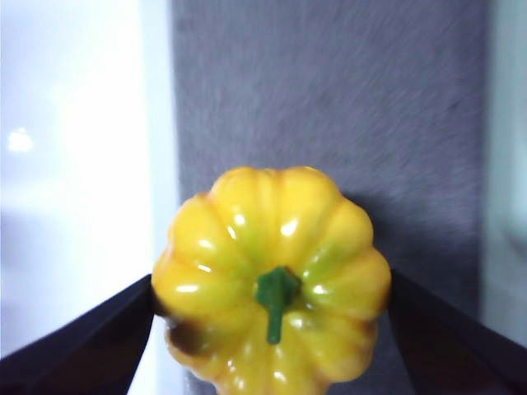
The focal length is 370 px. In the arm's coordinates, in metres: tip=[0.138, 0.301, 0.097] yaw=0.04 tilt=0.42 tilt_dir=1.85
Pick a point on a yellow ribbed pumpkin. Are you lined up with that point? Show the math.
Yellow ribbed pumpkin: pixel (272, 281)
Spot straight below the gripper: (273, 285)
Gap right in the picture ≈ 0.002 m
Gap up in the picture ≈ 0.007 m
Picture right, in the arm's axes = (cos(yaw), sin(yaw)) = (cos(0.04), sin(0.04)) = (0.999, 0.040)
Picture up, in the arm's axes = (-sin(yaw), cos(yaw)) = (-0.040, 0.999)
Move = gap right × picture right + gap up × picture up = 0.002 × (0.999, 0.040) + 0.007 × (-0.040, 0.999) = (0.002, 0.007) m
Goal = tip + move = (0.138, 0.301) + (0.002, 0.007) = (0.140, 0.308) m
Distance to move = √(0.002² + 0.007²) = 0.007 m
Lined up (within 0.02 m)? 0.007 < 0.02, so yes
